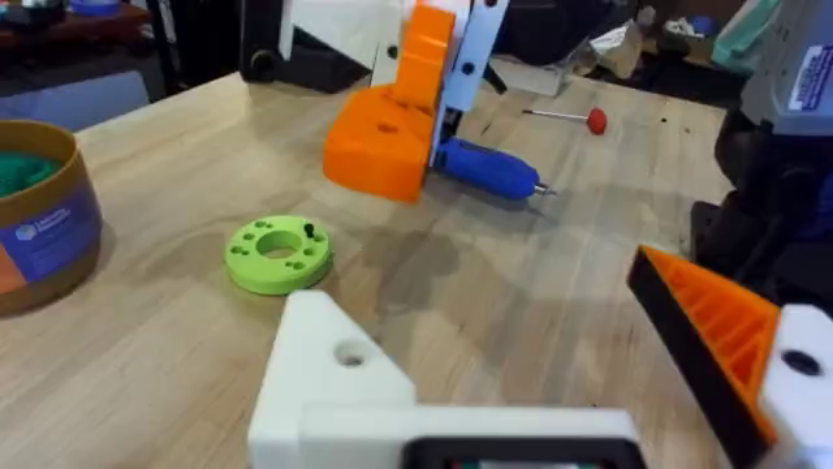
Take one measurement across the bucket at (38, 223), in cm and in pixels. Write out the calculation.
Physical span ~ 14.1 cm
Edge pixels: (51, 125), (51, 300)
Span in pixels = 300 - 125 = 175 px
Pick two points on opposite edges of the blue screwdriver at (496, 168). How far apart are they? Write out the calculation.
Physical span ~ 4.9 cm
Edge pixels: (487, 192), (503, 151)
Span in pixels = sqrt((503 - 487)**2 + (192 - 151)**2) = 44 px
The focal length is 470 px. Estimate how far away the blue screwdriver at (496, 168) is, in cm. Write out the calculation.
Distance from the camera = focal length * physical span / span in pixels = 470 * 4.9 / 44 = 52.3 cm
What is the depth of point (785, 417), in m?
0.149
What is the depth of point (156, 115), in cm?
62.9
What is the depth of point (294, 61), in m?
0.720
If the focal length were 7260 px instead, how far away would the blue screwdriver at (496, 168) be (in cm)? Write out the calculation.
Distance from the camera = focal length * physical span / span in pixels = 7260 * 4.9 / 44 = 808.5 cm
